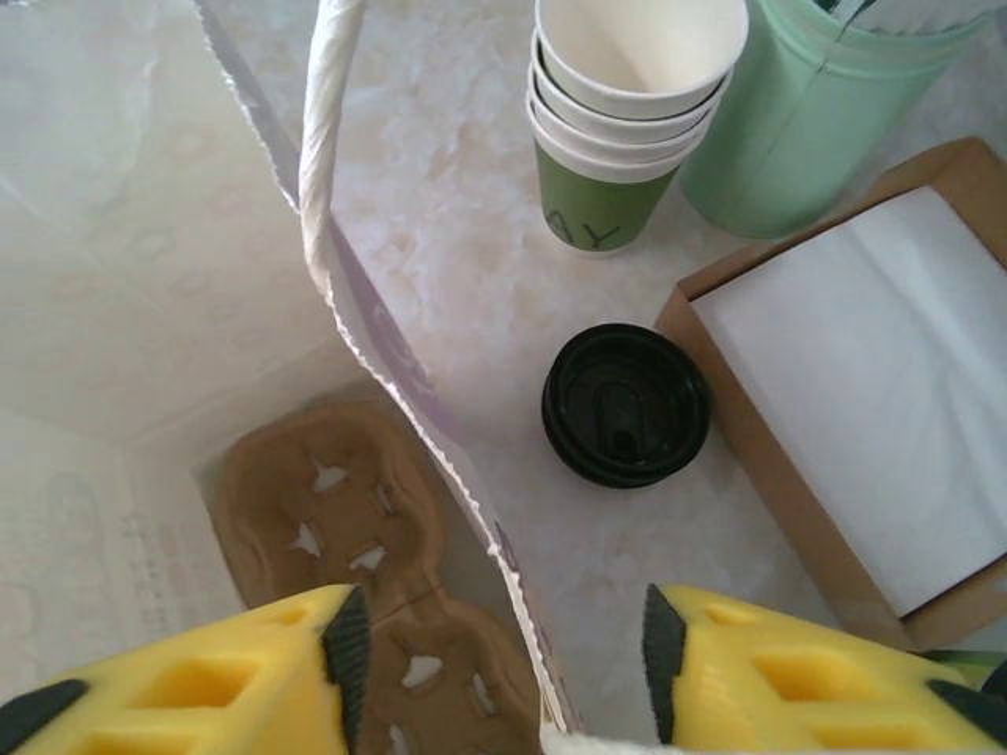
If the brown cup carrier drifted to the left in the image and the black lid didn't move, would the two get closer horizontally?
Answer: no
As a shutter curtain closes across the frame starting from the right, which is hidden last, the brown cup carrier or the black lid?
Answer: the brown cup carrier
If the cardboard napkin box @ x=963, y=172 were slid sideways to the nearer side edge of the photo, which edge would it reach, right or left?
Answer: right
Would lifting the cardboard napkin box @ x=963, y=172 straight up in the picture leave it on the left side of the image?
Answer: no
